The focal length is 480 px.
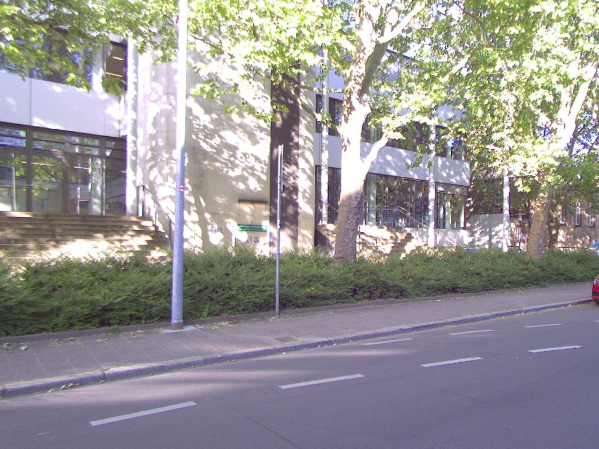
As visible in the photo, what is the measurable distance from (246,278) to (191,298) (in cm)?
112

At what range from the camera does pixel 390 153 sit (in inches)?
1152

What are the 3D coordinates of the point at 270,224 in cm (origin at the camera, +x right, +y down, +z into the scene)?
(-109, -1, 1882)

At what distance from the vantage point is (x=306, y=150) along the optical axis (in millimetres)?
19843

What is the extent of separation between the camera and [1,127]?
22200mm

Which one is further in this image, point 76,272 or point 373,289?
point 373,289

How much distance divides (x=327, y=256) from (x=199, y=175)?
6.91 m

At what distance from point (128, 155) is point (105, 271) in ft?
29.3

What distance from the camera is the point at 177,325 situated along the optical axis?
26.7 feet

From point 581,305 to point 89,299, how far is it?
11476 mm

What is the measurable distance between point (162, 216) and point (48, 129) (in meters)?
6.13

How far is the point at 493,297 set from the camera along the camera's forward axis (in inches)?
497

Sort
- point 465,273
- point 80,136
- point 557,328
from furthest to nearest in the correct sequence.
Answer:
point 80,136
point 465,273
point 557,328

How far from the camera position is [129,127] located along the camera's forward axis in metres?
16.9

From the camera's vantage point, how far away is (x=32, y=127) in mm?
18982

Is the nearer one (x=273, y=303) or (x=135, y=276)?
(x=135, y=276)

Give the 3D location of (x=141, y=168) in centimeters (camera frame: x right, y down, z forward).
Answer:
(-561, -192, 1785)

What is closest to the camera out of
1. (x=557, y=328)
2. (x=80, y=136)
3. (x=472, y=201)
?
(x=557, y=328)

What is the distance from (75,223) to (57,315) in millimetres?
8191

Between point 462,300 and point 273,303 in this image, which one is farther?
point 462,300

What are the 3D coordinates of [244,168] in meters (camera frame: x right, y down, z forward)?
(-2.00, -2.01, 18.22)

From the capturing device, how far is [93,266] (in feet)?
29.1

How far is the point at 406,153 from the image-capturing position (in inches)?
1184
